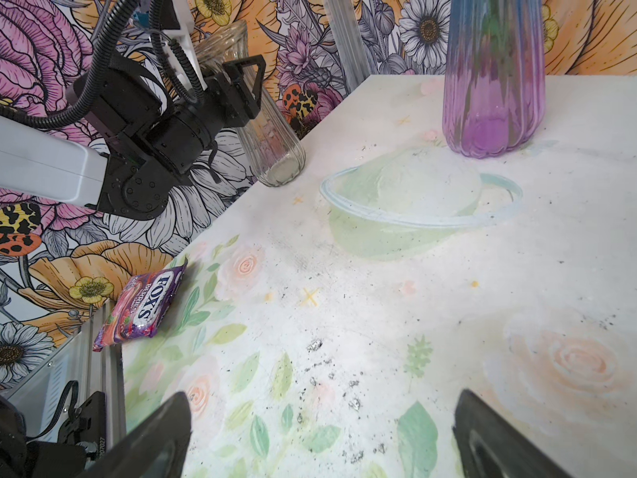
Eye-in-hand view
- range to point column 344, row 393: 0.242 m.
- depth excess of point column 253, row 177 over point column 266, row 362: 0.332 m.
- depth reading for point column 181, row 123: 0.339 m.
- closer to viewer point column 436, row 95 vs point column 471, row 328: Point column 471, row 328.
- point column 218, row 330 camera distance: 0.360 m.
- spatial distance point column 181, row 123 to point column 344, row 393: 0.343 m.
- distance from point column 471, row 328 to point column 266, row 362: 0.213 m.
